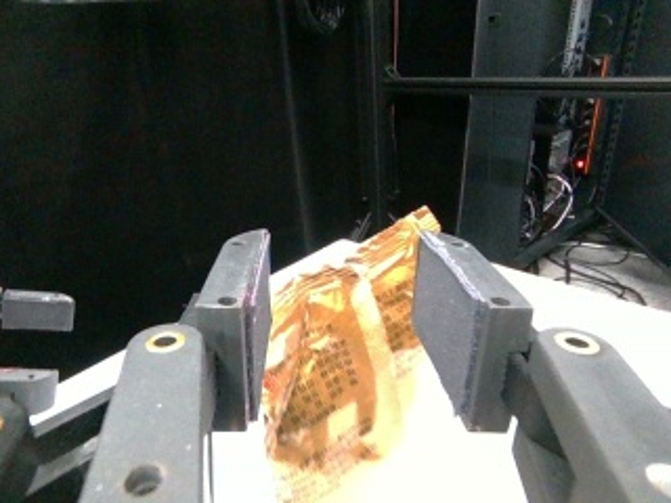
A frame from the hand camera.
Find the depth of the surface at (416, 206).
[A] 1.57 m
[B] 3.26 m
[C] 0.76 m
[A]
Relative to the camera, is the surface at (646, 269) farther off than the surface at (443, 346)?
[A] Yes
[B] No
[A]
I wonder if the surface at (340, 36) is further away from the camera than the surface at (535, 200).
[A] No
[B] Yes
[A]
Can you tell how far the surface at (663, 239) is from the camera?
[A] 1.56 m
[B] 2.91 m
[A]
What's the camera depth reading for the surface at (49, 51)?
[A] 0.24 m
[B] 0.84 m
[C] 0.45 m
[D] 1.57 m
[B]
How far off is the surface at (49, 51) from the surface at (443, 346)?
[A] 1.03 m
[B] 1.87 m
[A]
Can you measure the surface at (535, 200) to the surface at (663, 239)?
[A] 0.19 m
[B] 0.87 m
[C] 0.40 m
[C]
